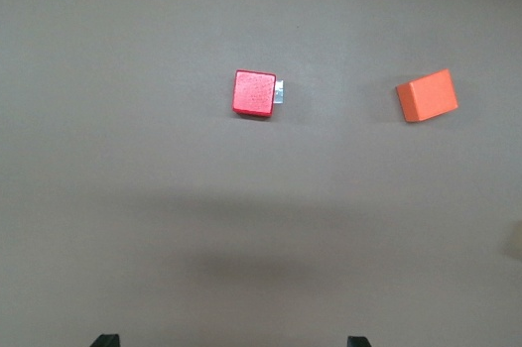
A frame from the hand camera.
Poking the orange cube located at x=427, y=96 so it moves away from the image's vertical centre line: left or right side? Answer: Left.
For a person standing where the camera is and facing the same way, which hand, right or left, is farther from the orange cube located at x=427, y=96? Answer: Left.
